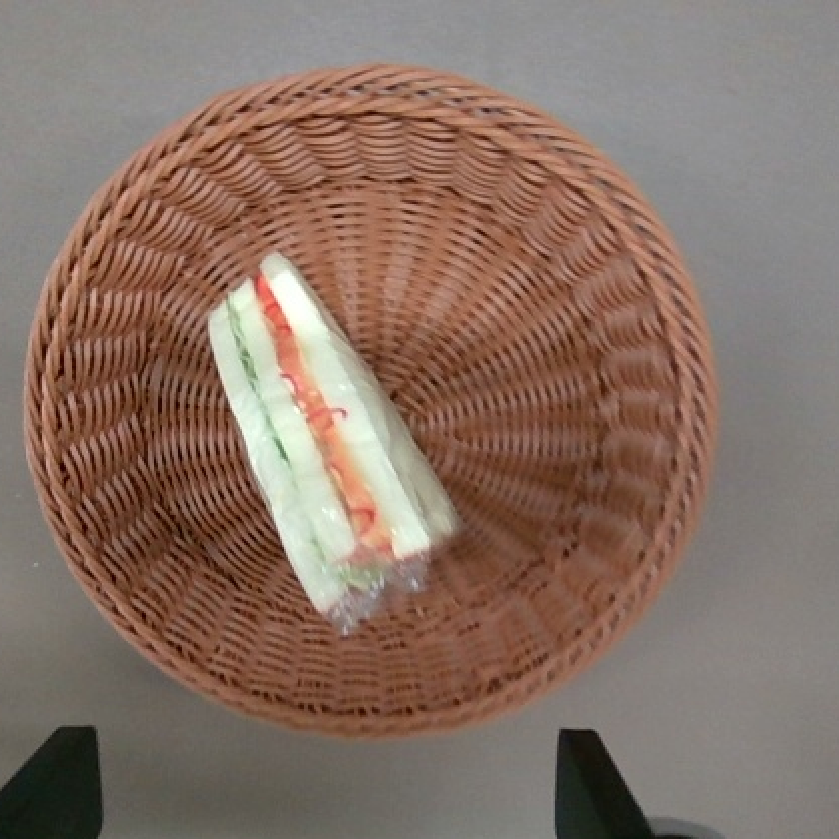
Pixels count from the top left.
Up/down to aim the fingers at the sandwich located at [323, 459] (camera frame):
up
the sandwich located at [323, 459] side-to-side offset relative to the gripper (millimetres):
12 left
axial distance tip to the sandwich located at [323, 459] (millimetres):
128
